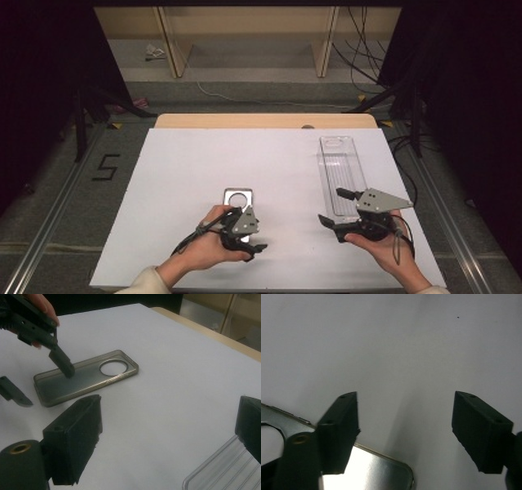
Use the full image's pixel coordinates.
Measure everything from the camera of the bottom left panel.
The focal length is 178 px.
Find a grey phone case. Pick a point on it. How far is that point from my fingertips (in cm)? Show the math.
Where the fingertips would meet: pixel (166, 402), depth ≈ 11.2 cm
Grey phone case: pixel (86, 376), depth ≈ 31.2 cm
Forward = object depth − fingertip depth = 31.2 − 11.2 = 20.0 cm
Right of the fingertips ≈ -12.4 cm
Down from the fingertips ≈ -3.5 cm
Straight-line distance = √(forward² + right² + down²) = √(20.0² + (-12.4)² + (-3.5)²) = 23.8 cm
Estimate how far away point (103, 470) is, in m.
0.195
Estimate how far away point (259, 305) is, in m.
1.409
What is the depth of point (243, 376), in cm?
35.0
